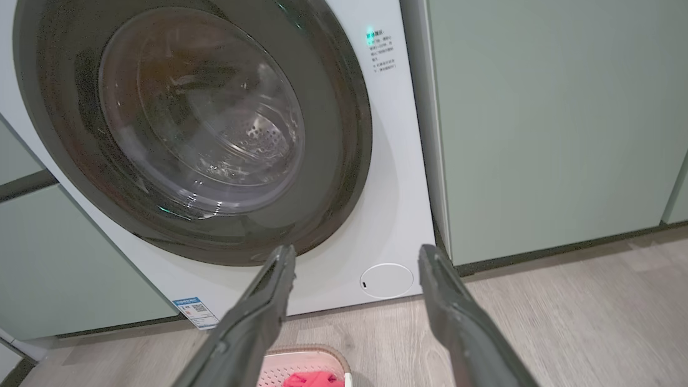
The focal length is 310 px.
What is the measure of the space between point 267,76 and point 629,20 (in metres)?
0.510

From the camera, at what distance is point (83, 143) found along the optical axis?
1.539 ft

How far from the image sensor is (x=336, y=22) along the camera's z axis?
37.0 centimetres

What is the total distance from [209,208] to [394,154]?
341mm

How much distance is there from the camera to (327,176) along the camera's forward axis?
0.482m

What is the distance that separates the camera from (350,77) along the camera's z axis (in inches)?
15.42

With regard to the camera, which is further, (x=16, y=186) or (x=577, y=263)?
(x=577, y=263)

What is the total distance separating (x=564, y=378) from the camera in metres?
0.478

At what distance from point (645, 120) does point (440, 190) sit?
346mm

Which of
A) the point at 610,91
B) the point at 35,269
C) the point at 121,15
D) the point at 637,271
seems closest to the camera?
the point at 121,15

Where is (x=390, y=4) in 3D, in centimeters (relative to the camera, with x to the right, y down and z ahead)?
(5.8, -23.7, 38.6)

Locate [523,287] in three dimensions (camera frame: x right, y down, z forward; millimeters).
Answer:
(389, 203, 642)

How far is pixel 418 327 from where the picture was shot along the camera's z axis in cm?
63.3

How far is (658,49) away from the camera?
1.362ft

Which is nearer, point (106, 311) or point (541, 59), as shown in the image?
point (541, 59)

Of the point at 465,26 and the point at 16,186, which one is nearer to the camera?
the point at 465,26

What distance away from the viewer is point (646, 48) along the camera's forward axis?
1.361 ft

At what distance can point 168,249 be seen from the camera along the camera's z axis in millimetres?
567

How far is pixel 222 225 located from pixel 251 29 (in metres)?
0.325

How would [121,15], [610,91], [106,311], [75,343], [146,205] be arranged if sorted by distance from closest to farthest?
1. [121,15]
2. [610,91]
3. [146,205]
4. [106,311]
5. [75,343]

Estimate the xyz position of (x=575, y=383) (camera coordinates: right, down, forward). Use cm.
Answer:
(37.8, 31.1, 46.6)

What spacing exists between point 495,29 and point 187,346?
0.930 m

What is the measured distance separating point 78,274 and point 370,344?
2.174ft
